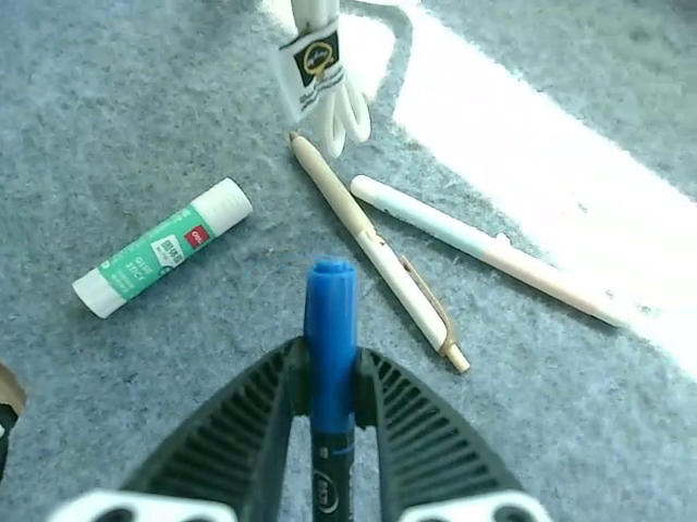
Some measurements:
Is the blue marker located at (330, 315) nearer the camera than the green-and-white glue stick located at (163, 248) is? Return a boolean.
True

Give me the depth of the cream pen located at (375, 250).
0.223m

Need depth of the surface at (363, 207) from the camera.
0.241m

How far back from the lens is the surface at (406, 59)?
0.281m

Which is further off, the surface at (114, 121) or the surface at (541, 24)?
The surface at (541, 24)

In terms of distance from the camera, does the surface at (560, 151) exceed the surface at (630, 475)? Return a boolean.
True

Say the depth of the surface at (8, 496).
0.187m

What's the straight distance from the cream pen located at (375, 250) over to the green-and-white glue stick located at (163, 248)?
0.092m

